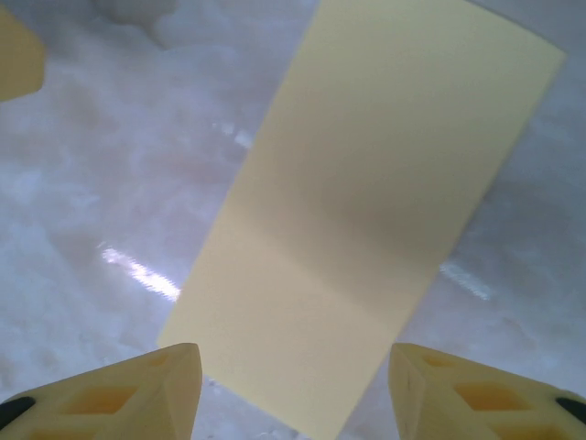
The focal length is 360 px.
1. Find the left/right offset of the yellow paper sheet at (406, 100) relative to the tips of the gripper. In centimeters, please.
right: 4.6 cm
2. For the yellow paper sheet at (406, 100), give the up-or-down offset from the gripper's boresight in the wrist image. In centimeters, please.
up: 5.4 cm
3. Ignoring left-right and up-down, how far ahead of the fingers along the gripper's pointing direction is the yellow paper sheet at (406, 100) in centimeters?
around 8.4 cm
